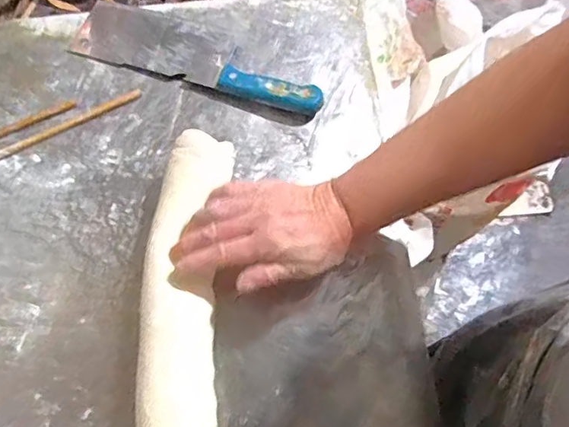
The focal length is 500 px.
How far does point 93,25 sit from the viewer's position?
1.884 feet

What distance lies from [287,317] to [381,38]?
0.628 meters

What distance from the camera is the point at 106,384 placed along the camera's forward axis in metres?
0.451

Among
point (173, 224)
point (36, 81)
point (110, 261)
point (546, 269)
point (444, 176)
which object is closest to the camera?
point (444, 176)

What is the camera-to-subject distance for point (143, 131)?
1.766 feet

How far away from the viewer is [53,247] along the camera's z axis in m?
0.488

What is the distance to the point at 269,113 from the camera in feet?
1.786

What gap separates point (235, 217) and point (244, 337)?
0.439 ft

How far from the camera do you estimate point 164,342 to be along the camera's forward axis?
41.3 centimetres

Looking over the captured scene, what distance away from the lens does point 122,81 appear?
55.6cm

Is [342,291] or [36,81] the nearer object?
[342,291]

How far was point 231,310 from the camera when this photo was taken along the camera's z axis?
480 millimetres

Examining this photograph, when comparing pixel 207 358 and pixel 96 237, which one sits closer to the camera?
pixel 207 358

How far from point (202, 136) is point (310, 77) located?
6.52 inches

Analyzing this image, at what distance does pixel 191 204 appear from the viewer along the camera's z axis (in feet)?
1.458

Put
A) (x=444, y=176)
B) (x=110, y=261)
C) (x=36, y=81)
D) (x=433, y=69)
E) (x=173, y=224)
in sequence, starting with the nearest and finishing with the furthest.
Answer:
1. (x=444, y=176)
2. (x=173, y=224)
3. (x=110, y=261)
4. (x=36, y=81)
5. (x=433, y=69)

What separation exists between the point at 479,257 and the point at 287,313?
936mm

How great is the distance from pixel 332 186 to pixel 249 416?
0.721 feet

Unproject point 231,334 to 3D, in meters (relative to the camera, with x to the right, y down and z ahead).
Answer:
(-0.051, 0.116, 0.473)

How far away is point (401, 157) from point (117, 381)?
320 mm

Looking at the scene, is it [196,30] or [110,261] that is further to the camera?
[196,30]

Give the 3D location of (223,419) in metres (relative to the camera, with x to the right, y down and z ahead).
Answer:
(-0.056, 0.188, 0.448)

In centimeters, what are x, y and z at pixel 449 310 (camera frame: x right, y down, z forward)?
(40.3, 23.7, 125.2)
